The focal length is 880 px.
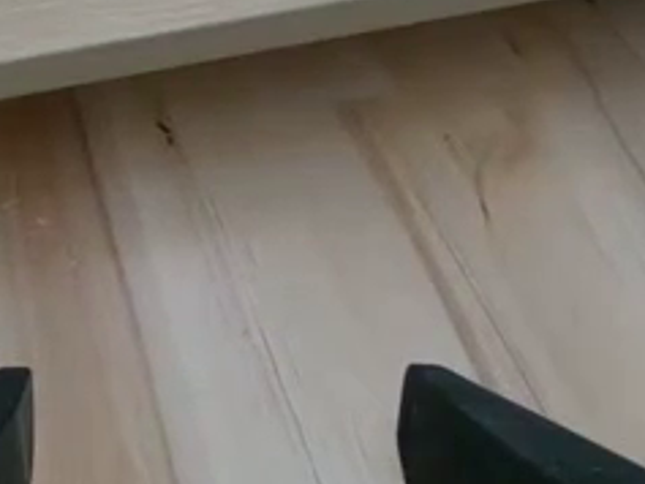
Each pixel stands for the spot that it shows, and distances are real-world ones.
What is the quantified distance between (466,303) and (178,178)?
0.09m

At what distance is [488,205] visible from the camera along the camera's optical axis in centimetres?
26.2

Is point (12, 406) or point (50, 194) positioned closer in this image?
point (12, 406)

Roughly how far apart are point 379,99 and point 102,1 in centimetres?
9.4

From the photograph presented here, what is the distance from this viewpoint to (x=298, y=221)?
0.25 metres

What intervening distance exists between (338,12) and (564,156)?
0.08 metres

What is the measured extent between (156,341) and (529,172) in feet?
0.39

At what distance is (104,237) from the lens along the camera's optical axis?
238 mm

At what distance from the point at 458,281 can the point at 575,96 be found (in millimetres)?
84

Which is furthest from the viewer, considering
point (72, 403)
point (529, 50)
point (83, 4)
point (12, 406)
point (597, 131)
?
point (529, 50)

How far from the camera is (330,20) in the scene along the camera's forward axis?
0.793 feet

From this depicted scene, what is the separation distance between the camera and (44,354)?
21.4 centimetres

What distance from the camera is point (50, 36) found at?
219 millimetres

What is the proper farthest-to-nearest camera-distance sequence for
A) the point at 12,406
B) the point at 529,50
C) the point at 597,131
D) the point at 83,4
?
the point at 529,50
the point at 597,131
the point at 83,4
the point at 12,406

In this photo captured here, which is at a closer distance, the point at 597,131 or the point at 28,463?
the point at 28,463

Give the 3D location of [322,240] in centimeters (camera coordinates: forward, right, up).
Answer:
(24.7, -0.1, 0.0)

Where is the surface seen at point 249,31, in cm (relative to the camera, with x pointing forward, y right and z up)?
(23.4, -2.0, 5.5)

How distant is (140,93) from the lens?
0.900 ft

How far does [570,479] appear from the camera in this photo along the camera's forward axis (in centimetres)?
8.0

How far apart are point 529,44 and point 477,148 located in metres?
0.05

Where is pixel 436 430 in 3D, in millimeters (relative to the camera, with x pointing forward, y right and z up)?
(98, 12, -20)

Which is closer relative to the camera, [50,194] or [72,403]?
[72,403]

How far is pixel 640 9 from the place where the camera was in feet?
1.06
